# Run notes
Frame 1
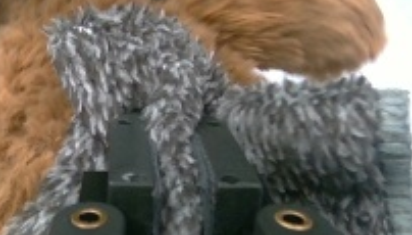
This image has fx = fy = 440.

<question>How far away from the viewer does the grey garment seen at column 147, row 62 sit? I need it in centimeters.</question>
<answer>12.8 cm.</answer>
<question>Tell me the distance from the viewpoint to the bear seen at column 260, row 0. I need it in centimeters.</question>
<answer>17.3 cm.</answer>
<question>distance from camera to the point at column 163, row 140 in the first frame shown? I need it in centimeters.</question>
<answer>9.6 cm.</answer>
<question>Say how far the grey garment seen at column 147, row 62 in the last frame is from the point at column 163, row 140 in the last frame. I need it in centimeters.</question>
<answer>3.9 cm.</answer>
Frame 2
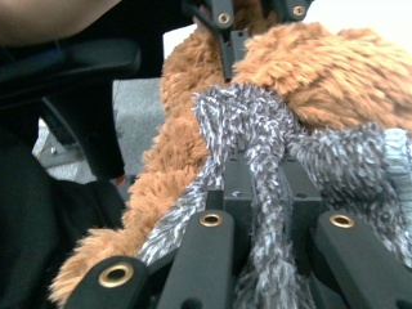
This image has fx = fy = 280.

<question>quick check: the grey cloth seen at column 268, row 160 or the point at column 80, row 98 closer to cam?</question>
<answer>The grey cloth seen at column 268, row 160.</answer>
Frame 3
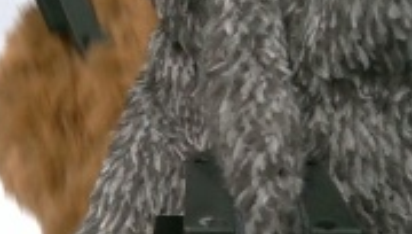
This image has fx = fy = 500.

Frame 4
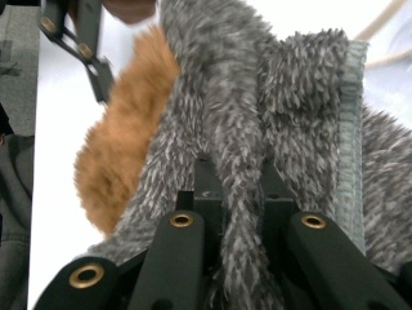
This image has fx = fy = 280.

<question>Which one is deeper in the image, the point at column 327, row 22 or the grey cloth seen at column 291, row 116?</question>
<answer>The point at column 327, row 22.</answer>
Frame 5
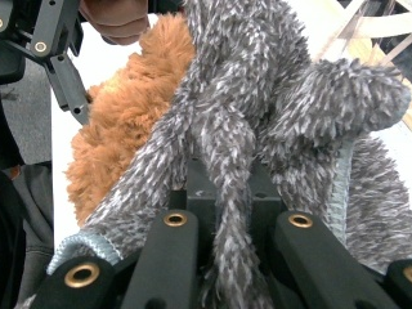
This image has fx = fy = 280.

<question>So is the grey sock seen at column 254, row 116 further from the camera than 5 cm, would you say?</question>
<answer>Yes.</answer>
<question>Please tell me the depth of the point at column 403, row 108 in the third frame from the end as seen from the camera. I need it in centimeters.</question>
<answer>10.6 cm.</answer>
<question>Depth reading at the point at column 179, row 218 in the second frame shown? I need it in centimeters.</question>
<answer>9.5 cm.</answer>
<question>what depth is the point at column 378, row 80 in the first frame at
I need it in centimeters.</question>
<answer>27.9 cm.</answer>
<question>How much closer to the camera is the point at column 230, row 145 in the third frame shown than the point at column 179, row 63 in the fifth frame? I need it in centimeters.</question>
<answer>4.6 cm.</answer>
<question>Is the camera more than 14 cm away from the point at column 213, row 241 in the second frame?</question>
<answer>No.</answer>
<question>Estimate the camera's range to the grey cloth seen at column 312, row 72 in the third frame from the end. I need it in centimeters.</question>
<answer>11.6 cm.</answer>
